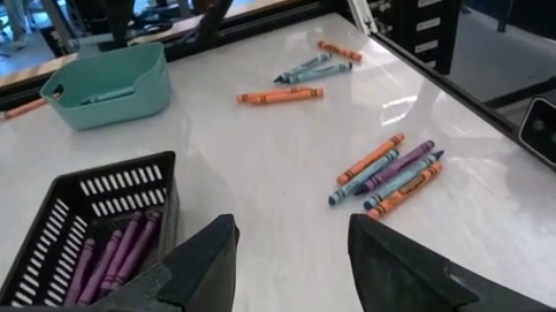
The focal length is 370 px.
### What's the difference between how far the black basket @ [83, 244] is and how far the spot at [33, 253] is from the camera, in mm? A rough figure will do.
roughly 52mm

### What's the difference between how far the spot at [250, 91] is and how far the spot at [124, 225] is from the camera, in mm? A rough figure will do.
roughly 163mm

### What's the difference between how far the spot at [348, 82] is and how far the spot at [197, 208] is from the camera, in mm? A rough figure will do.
roughly 129mm

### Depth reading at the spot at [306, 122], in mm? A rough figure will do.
roughly 419mm

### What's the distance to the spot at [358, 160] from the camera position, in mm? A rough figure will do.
roughly 359mm

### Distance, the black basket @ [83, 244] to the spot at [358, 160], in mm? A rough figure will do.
roughly 262mm

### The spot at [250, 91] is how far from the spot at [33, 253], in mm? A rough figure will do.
roughly 315mm

